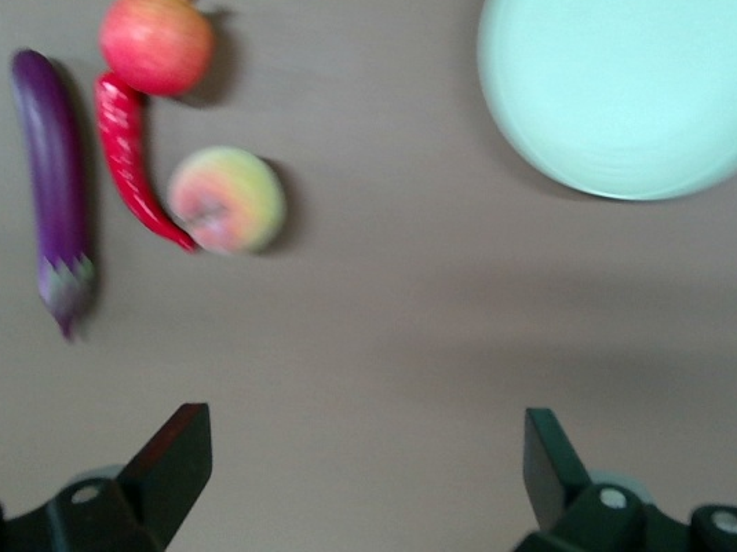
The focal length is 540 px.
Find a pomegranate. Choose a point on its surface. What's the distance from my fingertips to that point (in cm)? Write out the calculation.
Where the fingertips would meet: pixel (372, 417), depth ≈ 16.4 cm
Pomegranate: pixel (157, 39), depth ≈ 38.2 cm
Ahead = object depth − fingertip depth = 38.2 − 16.4 = 21.8 cm
Right of the fingertips ≈ -16.9 cm
Down from the fingertips ≈ -19.3 cm
Straight-line distance = √(ahead² + right² + down²) = √(21.8² + (-16.9)² + (-19.3)²) = 33.7 cm
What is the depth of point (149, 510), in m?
0.115
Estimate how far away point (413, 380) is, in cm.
45.8
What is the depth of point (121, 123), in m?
0.435
